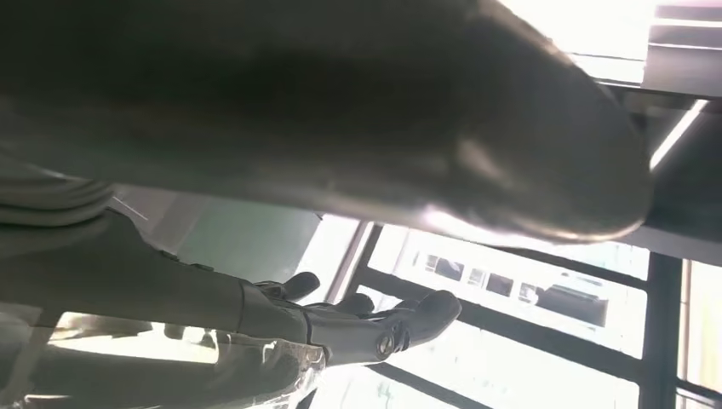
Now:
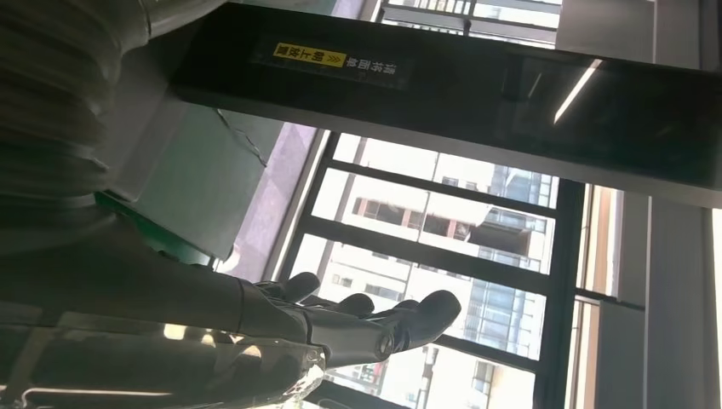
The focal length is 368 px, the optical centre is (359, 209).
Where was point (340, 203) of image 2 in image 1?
[399, 256]
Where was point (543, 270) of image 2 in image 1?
[631, 351]
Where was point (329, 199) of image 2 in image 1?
[387, 251]
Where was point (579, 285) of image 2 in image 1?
[680, 376]
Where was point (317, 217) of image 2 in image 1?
[373, 269]
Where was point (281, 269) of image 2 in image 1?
hidden
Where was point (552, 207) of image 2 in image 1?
[641, 278]
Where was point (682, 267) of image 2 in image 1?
out of view
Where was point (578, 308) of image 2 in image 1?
[681, 404]
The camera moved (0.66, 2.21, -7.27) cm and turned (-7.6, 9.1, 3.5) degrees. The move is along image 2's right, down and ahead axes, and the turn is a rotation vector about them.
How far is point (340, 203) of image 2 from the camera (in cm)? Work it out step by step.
Same point in image 1: (399, 256)
Lens distortion: small
Corrected for the turn = (399, 256) rotated by (7.6, -9.1, -3.5) degrees = (342, 206)
Disparity in y = 206 - 203 = 3 px, too small to triangulate
Depth by eye: about 287.4 cm
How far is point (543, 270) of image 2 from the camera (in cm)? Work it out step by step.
Same point in image 1: (631, 351)
Lens distortion: small
Corrected for the turn = (631, 351) rotated by (7.6, -9.1, -3.5) degrees = (547, 274)
Disparity in x = 547 - 543 = 4 px, too small to triangulate
Depth by eye: about 253.9 cm
